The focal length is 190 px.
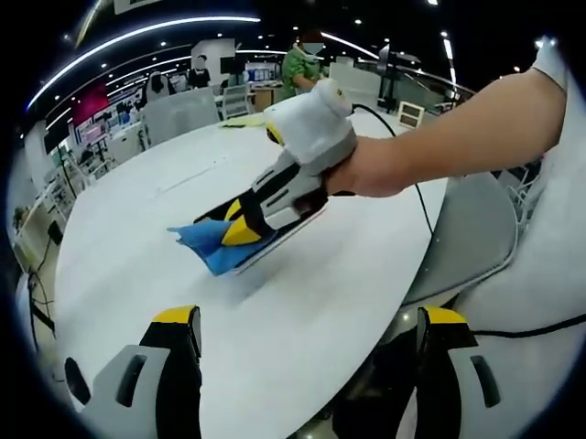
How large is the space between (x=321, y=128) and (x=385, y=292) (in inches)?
9.49

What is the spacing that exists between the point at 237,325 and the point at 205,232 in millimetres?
126

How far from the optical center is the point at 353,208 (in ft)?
1.319

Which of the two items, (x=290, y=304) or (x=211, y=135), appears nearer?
(x=290, y=304)

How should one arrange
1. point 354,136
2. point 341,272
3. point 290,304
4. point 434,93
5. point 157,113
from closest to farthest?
point 354,136 < point 290,304 < point 341,272 < point 157,113 < point 434,93

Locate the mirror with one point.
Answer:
(291, 231)

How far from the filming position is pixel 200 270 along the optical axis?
274 millimetres

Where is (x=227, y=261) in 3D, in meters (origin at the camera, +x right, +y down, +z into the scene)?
(-0.089, 0.043, 0.212)

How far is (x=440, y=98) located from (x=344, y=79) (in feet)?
18.885

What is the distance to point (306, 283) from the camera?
272 millimetres

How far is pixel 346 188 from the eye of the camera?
0.196 meters

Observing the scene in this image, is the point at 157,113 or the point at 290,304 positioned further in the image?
the point at 157,113

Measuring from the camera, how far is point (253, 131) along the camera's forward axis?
790 millimetres

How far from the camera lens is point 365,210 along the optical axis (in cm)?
40.0

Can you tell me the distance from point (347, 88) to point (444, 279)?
1.288 metres

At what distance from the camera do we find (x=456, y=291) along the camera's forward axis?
7.34 inches

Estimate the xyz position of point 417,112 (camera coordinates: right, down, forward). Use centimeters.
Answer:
(83.1, -82.2, 105.7)

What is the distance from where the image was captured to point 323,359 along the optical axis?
0.192 m

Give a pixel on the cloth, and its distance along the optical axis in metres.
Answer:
[211,245], 0.207 metres

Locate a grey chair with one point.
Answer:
(476, 230)
